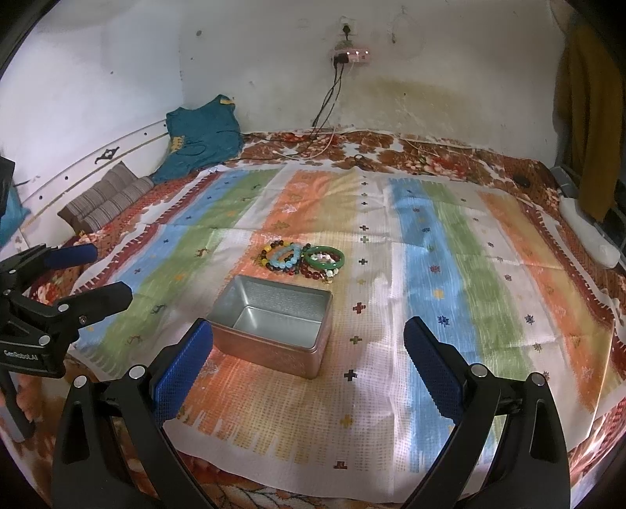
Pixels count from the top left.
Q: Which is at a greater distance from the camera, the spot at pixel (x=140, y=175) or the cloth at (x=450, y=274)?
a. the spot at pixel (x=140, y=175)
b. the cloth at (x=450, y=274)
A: a
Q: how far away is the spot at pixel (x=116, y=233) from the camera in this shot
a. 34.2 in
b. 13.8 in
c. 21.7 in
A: c
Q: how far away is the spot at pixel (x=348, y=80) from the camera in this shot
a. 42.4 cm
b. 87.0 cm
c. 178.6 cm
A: b
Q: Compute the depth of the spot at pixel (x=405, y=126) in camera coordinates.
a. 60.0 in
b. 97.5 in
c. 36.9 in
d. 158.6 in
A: c
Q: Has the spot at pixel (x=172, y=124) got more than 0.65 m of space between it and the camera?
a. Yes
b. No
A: a
